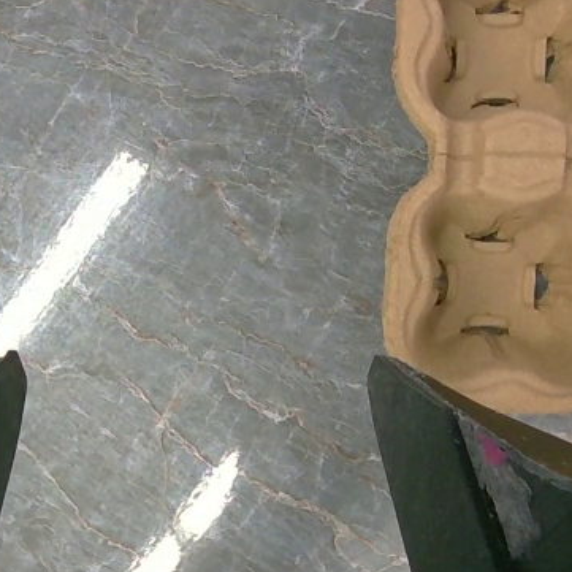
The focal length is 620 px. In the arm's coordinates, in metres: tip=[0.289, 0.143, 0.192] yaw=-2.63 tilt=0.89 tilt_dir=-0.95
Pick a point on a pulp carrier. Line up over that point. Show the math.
Pulp carrier: pixel (523, 160)
Spot straight below the gripper: (247, 333)
Gap right in the picture ~ 0.120 m
Gap up in the picture ~ 0.074 m
Picture right, in the arm's axes = (cos(yaw), sin(yaw)) = (cos(-2.63), sin(-2.63)) = (-0.872, -0.490)
Picture up, in the arm's axes = (-sin(yaw), cos(yaw)) = (0.490, -0.872)
Move = gap right * picture right + gap up * picture up = 0.120 * (-0.872, -0.490) + 0.074 * (0.490, -0.872) = (-0.068, -0.123) m
Target = tip + move = (0.289, 0.143) + (-0.068, -0.123) = (0.221, 0.020) m
Distance to move = sqrt((-0.068)**2 + (-0.123)**2) = 0.141 m
Lined up already (within 0.02 m)? 0.141 >= 0.02, so no
